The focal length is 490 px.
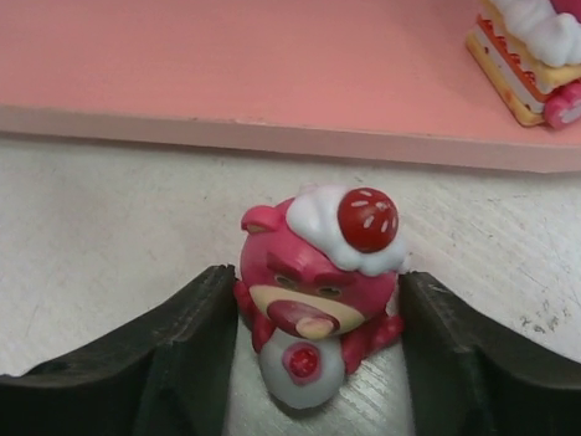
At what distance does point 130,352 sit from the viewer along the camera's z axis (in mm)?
87

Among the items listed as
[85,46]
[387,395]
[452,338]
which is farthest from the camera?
[85,46]

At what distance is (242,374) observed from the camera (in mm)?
146

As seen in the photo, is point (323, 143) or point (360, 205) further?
point (323, 143)

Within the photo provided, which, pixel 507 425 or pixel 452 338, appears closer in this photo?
pixel 507 425

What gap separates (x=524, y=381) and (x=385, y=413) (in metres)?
0.081

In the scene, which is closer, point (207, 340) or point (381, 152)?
point (207, 340)

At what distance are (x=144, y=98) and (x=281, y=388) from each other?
0.096 m

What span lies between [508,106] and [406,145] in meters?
0.033

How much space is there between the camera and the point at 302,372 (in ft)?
0.397

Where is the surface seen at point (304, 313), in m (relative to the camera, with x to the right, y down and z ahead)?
(0.004, 0.023, 0.117)

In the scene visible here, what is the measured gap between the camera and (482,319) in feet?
0.333

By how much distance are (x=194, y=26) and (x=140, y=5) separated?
2.3 cm

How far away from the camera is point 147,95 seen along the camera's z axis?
15.5 cm

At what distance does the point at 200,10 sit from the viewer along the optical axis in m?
0.169

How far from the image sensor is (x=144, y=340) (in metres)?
0.093

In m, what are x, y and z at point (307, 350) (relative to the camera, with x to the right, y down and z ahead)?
(0.004, 0.033, 0.122)

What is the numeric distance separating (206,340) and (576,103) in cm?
11.4

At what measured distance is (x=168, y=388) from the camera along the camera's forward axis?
0.279ft

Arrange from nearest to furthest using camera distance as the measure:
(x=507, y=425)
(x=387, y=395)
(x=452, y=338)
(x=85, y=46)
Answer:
(x=507, y=425) < (x=452, y=338) < (x=387, y=395) < (x=85, y=46)

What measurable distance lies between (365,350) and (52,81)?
12.9cm

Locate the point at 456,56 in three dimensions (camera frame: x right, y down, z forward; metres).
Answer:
(0.054, -0.052, 0.153)

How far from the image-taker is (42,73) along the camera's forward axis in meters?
0.162
